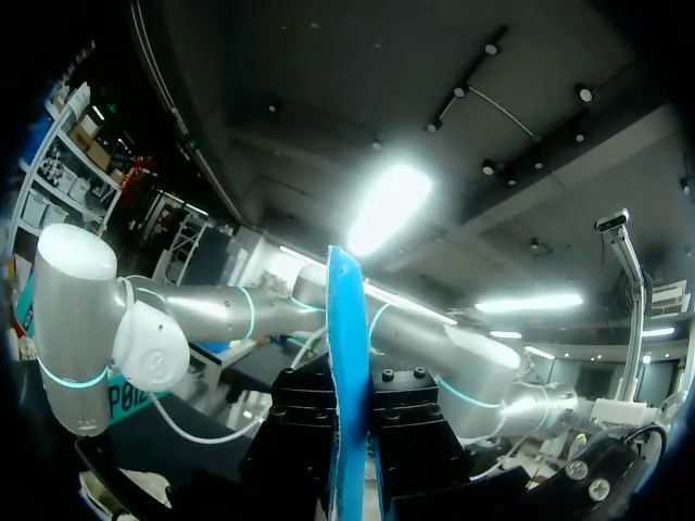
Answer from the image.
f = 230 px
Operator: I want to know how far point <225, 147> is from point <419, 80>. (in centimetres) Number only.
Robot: 321.7
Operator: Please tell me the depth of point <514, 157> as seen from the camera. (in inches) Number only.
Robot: 69.9
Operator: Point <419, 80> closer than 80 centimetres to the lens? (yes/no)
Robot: no
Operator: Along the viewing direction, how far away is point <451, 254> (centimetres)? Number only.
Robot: 409.9
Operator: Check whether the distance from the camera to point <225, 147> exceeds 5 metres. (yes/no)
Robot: no
